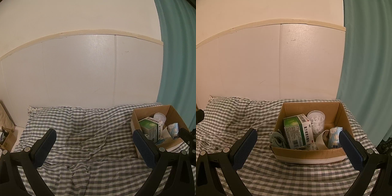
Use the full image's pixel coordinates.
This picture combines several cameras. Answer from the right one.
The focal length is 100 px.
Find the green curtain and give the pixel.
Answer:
(386, 73)

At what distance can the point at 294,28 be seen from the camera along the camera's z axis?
0.373 meters

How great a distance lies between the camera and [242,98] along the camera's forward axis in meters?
0.523

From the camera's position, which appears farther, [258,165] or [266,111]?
[266,111]

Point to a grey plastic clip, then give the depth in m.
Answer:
(277, 138), 0.235 m

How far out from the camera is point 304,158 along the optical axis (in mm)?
209

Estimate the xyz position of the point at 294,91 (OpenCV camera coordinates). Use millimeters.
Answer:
(3, -33, 524)

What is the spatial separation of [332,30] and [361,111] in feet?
2.140

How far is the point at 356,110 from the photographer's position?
0.669m

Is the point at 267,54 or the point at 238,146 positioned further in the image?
the point at 267,54

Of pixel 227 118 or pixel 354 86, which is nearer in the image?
pixel 227 118

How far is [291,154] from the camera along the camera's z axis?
20.7 cm

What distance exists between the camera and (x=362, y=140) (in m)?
0.284

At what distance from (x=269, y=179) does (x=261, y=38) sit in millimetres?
537

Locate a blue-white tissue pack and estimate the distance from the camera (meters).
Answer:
[335,137], 0.248 meters

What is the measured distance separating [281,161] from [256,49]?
1.576 feet

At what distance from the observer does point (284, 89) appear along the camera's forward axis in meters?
0.518

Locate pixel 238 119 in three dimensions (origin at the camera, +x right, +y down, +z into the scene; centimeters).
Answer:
(-27.7, 10.6, 42.2)

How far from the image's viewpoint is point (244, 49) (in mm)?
415

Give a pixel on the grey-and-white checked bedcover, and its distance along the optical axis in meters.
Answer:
(238,115), 0.434 meters

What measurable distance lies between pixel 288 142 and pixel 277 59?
36.9 centimetres
